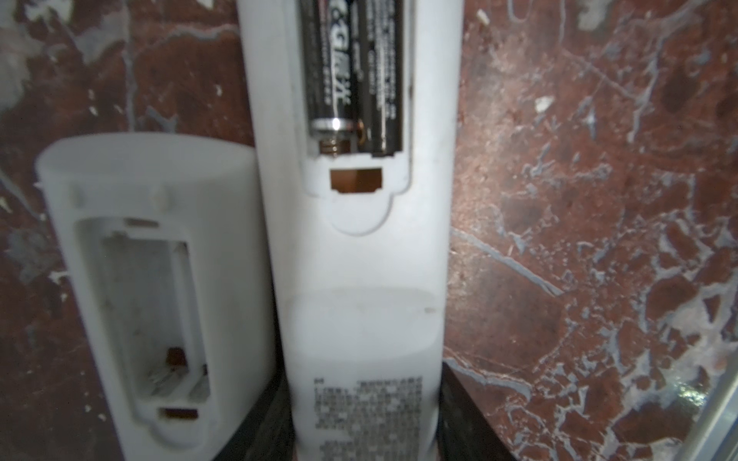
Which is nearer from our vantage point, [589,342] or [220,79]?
[220,79]

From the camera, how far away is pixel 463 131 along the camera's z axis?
7.6cm

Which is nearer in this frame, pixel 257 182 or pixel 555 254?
pixel 257 182

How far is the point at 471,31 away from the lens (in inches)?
2.73

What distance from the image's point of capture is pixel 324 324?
0.229ft

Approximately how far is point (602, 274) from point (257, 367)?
0.115m

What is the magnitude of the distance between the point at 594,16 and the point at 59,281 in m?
0.179

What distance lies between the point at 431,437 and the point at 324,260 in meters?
0.064

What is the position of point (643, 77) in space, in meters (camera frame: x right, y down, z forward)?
(0.077, -0.040, 0.072)

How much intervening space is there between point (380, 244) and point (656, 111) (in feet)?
0.290

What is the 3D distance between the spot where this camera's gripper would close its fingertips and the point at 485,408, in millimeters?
50

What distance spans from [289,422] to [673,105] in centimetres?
14.8

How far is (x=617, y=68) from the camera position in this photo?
72 millimetres

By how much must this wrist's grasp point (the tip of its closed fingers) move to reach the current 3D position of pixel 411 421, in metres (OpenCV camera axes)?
(0.014, 0.004, -0.015)

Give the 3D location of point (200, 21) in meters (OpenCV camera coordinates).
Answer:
(-0.044, -0.051, 0.068)

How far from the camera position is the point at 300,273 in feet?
0.219

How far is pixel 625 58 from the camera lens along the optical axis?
7.1 centimetres

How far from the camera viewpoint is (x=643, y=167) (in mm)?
79

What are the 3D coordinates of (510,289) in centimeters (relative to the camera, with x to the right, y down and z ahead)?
(4.9, 1.9, 8.9)

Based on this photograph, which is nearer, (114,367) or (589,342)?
(114,367)

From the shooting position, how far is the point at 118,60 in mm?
70

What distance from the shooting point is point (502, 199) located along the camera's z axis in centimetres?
8.1

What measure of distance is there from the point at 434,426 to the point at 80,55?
14.2cm

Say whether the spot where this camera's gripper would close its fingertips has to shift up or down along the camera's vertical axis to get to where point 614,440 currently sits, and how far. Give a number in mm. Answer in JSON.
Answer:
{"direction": "down", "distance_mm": 31}

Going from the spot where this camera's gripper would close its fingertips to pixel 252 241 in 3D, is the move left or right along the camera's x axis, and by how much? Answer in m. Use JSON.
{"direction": "left", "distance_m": 0.029}
